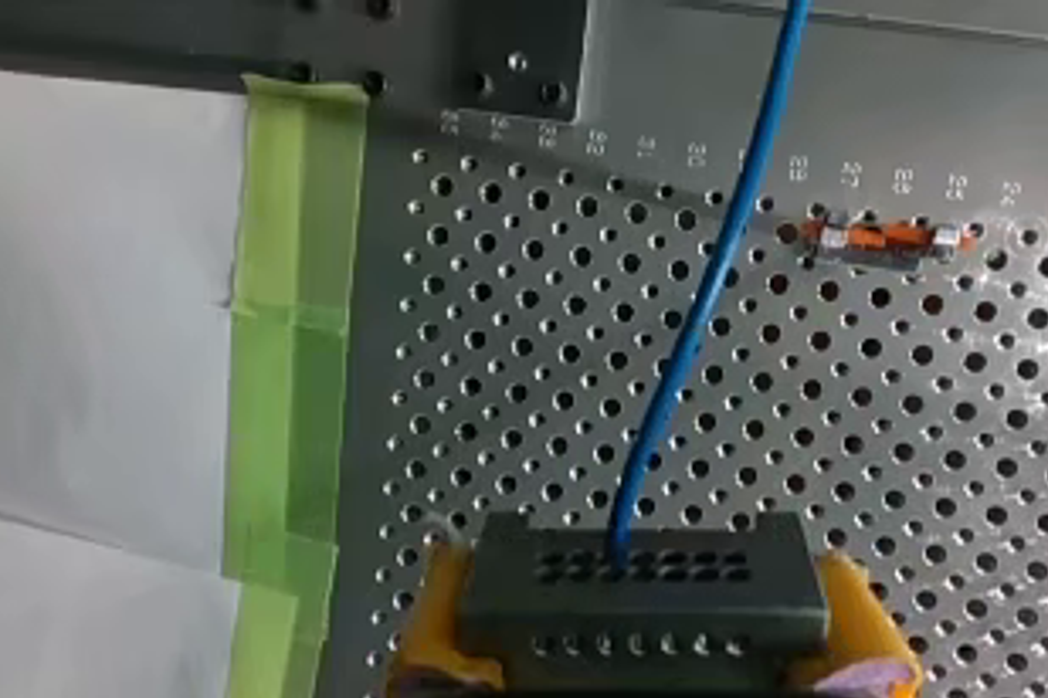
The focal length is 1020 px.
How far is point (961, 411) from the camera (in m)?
0.410
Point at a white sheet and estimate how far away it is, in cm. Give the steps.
Pixel: (72, 177)
Opposite edges: (52, 525), (76, 82)
Apparent size = √((76 − 52)² + (525 − 82)²) = 444 px
Actual size ≈ 19.6 cm
Depth = focal length × actual size / apparent size = 1020 × 19.6 / 444 = 45.0 cm
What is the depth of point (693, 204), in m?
0.405
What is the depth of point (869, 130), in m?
0.392
